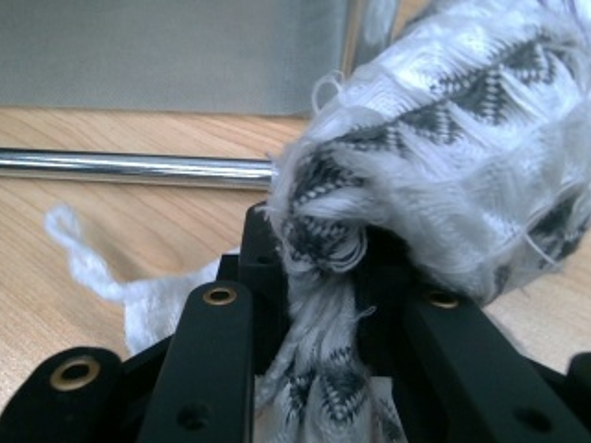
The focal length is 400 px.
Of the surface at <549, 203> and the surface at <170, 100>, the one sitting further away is the surface at <170, 100>.
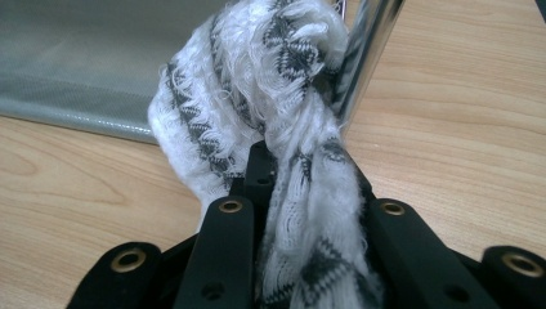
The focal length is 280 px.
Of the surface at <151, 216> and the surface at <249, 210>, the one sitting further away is the surface at <151, 216>.
